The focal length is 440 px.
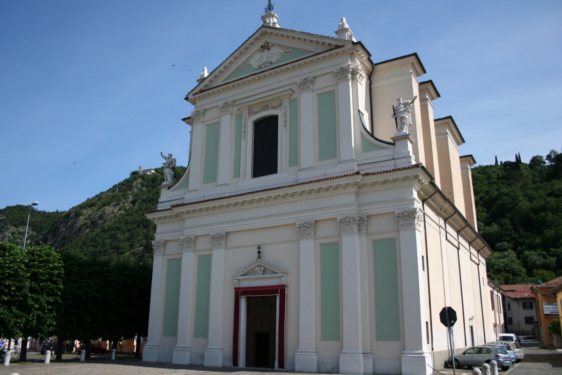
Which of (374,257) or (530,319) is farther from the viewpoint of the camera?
(530,319)

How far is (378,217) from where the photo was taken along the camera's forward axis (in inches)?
674

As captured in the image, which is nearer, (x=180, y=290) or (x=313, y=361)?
(x=313, y=361)

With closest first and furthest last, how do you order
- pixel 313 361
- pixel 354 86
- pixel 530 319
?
pixel 313 361 < pixel 354 86 < pixel 530 319

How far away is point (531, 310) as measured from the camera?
70.4 meters

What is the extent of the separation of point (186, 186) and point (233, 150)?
3.57m

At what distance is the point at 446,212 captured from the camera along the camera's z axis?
20703mm

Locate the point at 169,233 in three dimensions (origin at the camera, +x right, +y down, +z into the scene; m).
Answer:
(-5.68, 2.36, 22.69)

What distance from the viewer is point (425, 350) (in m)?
14.9

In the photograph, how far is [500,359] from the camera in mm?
18609

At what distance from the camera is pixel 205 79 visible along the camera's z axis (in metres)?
23.5

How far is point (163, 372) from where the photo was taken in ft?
51.6

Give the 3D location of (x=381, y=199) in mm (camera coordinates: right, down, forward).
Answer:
(3868, 460, 17094)

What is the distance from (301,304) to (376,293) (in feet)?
9.70

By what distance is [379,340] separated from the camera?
15727mm

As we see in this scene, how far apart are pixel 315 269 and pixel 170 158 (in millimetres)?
11167

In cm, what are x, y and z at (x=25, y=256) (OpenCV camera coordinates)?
(-1196, 321, 2075)

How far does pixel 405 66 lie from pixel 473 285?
47.9 feet

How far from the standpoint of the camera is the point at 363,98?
65.0 feet

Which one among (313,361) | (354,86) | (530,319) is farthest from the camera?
(530,319)

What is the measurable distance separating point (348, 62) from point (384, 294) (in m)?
9.94

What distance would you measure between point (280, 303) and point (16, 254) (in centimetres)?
1251

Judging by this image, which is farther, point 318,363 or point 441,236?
point 441,236
